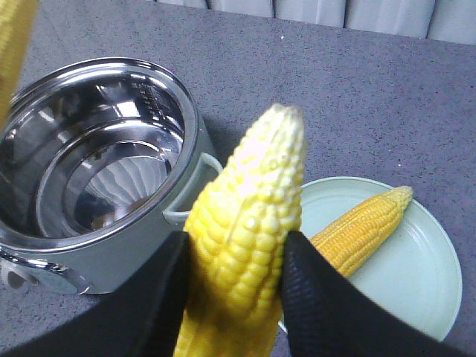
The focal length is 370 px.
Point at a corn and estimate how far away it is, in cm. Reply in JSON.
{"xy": [243, 215], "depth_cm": 11.5}
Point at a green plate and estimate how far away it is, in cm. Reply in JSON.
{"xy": [410, 277], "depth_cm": 37.8}
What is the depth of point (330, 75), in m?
0.567
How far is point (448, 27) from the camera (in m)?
0.566
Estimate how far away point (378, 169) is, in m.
0.463
